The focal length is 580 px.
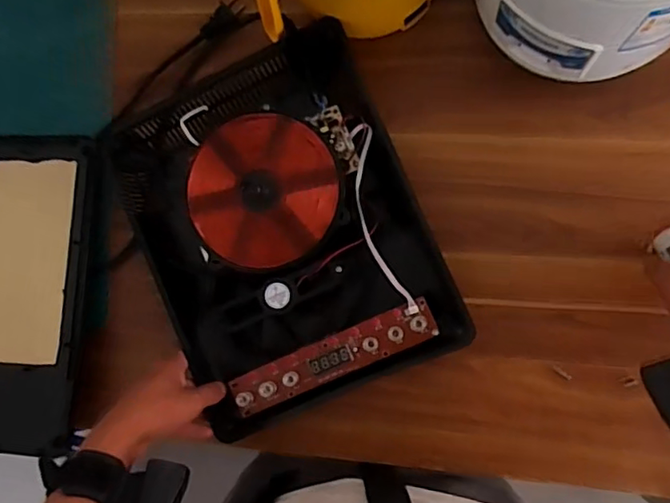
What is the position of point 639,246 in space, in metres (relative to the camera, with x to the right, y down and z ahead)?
(0.296, -0.004, 0.566)

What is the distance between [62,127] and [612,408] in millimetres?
690

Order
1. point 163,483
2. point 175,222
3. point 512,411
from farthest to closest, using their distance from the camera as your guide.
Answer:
point 175,222 → point 512,411 → point 163,483

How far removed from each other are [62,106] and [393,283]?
1.507 feet

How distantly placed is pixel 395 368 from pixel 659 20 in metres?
0.363

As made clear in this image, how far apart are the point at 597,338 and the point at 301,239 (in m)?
0.312

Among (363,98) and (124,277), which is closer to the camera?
(363,98)

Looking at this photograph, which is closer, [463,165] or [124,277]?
[463,165]

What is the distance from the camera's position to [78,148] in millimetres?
646

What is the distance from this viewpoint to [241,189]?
22.71 inches

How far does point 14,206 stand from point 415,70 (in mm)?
465

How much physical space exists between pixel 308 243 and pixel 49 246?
329 mm

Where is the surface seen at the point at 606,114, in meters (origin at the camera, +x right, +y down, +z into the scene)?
(0.266, -0.132, 0.583)

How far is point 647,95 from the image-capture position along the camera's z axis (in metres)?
0.575

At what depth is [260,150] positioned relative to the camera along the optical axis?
0.579 meters

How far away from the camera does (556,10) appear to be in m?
0.478

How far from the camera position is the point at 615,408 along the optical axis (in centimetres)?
55.5

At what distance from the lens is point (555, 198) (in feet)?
1.933

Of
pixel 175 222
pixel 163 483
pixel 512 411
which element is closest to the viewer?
pixel 163 483

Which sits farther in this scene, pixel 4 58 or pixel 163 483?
pixel 4 58

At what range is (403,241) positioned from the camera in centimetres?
60.0

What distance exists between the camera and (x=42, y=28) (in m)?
0.704

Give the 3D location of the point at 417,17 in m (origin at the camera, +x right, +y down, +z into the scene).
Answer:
(0.084, -0.236, 0.613)
